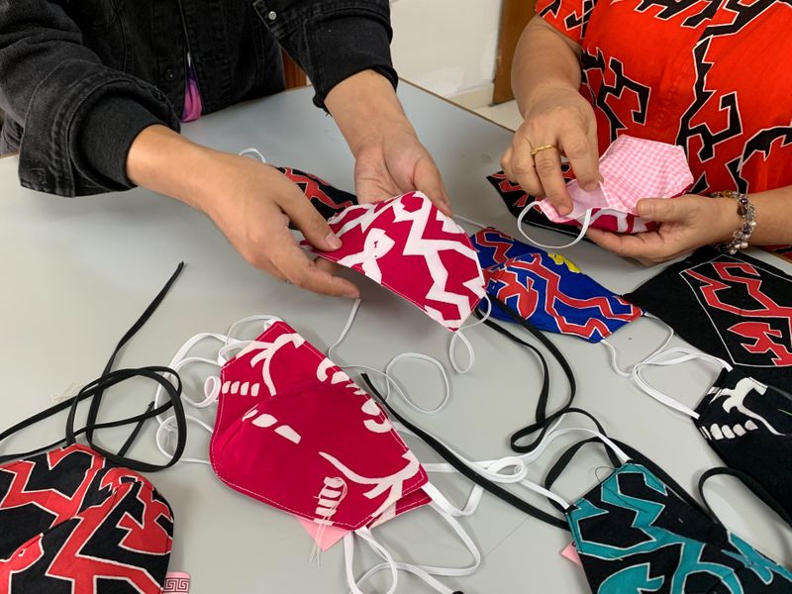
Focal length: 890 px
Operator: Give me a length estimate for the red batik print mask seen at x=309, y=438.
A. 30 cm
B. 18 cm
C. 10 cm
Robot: B.
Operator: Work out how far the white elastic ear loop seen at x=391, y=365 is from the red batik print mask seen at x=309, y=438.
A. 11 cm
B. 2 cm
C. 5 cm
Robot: A.
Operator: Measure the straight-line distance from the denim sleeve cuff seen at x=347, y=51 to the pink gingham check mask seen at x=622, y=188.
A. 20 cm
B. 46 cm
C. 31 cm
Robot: C.
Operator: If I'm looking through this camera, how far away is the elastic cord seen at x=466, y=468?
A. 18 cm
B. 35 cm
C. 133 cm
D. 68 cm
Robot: D.
